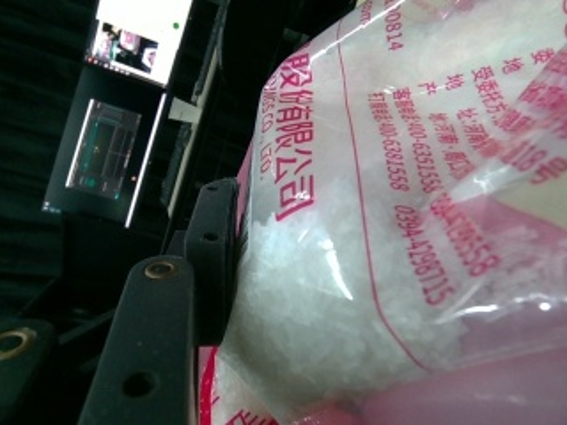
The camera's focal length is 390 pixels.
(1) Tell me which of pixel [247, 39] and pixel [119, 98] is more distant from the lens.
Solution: Pixel [119, 98].
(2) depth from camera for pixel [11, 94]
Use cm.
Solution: 183 centimetres.
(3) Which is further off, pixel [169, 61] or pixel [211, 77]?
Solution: Pixel [169, 61].
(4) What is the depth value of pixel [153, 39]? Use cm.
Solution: 150 centimetres.
